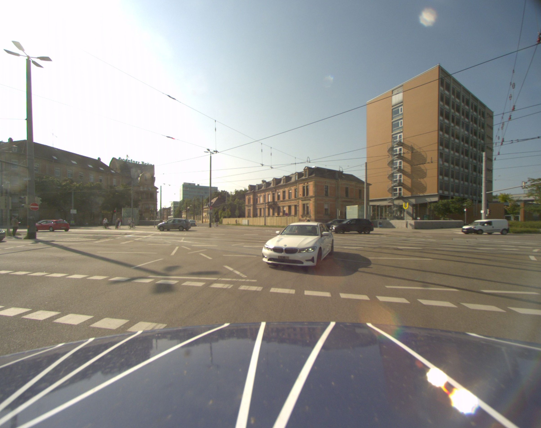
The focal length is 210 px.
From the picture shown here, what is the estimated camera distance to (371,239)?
1694 centimetres

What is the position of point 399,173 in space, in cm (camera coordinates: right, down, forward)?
(3511, -1101, 5768)

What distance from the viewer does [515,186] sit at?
25.7 meters

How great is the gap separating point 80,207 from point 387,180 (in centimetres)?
8047

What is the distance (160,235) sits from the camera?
20.0 metres

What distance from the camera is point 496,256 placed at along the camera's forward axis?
9972mm

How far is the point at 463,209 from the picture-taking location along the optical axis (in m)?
45.9

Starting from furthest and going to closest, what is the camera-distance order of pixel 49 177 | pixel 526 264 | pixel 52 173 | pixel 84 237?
pixel 52 173
pixel 49 177
pixel 84 237
pixel 526 264

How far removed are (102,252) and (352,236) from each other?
19.5 metres

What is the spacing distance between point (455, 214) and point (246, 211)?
58.6m

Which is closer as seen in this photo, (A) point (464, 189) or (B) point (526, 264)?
(B) point (526, 264)

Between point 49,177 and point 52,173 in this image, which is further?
point 52,173

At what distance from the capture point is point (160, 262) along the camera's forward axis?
25.4 ft

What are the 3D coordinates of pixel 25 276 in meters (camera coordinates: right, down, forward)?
(-7.43, 1.90, 5.90)

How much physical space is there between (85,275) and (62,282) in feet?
2.20

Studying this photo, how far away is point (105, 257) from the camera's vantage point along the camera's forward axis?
8.72m

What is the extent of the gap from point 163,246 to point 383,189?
6325 cm

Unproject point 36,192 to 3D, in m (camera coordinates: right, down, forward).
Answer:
(-49.32, -4.41, 41.64)

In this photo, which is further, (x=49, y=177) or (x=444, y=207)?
(x=444, y=207)

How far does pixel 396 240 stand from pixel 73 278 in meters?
19.0

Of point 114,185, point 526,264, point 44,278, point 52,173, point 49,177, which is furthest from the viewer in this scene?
point 114,185

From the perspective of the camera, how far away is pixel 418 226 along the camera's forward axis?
34.6m

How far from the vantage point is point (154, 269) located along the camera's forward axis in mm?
6673
